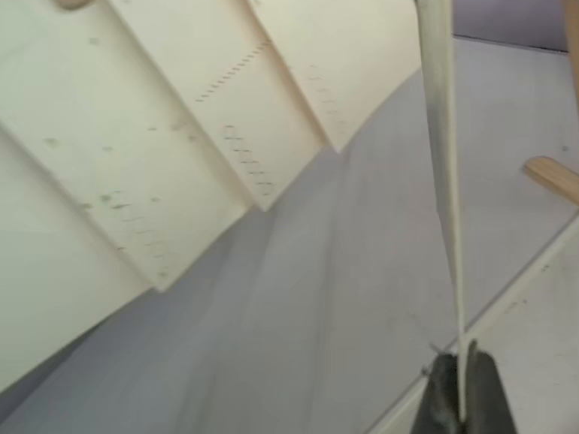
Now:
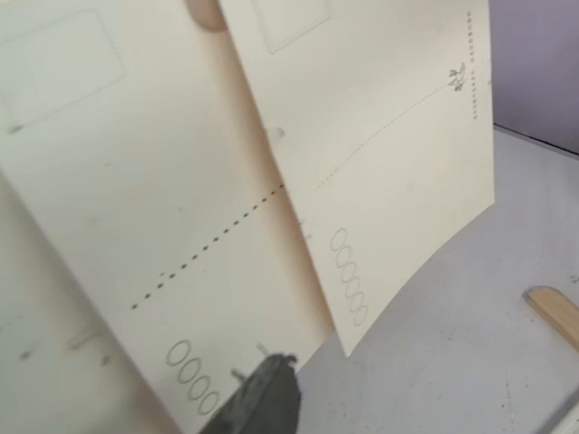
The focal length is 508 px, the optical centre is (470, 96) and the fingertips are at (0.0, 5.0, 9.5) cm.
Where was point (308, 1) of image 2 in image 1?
out of view
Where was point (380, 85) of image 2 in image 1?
out of view
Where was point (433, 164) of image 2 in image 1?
[377, 26]
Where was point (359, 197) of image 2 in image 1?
[326, 45]
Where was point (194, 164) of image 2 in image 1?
[213, 22]
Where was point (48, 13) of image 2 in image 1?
out of view
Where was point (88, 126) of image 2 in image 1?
[163, 1]
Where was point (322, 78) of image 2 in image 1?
out of view
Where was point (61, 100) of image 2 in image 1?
out of view
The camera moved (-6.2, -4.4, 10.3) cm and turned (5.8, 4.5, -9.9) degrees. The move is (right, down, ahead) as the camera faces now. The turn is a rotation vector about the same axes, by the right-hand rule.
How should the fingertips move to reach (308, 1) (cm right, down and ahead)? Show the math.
In image 1: out of view, so can't triangulate
Depth ≈ 13.3 cm
Right of the camera ≈ -4.2 cm
Down from the camera ≈ -2.3 cm
From the fingertips = (right, down, depth) − fingertips = (-4.2, -2.3, 13.3) − (0.0, 5.0, 9.5) = (-4.2, -7.3, 3.8) cm
Would closing now pinch that exact spot? no
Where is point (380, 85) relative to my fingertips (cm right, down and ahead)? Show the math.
In image 1: out of view, so can't triangulate
Depth ≈ 16.4 cm
Right of the camera = (x − centre x) × depth ÷ focal length = (380 − 470) × 16.4 ÷ 508 = -2.9 cm
Down from the camera = (y − centre y) × depth ÷ focal length = (85 − 96) × 16.4 ÷ 508 = -0.4 cm
From the fingertips = (right, down, depth) − fingertips = (-2.9, -0.4, 16.4) − (0.0, 5.0, 9.5) = (-2.9, -5.4, 6.9) cm
Would closing now pinch that exact spot? no
